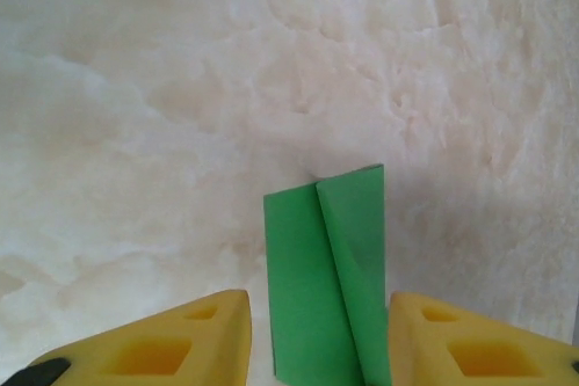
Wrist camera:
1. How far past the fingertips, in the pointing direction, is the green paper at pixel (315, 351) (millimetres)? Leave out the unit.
113
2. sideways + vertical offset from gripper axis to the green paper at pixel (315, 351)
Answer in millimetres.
2 left, 147 down
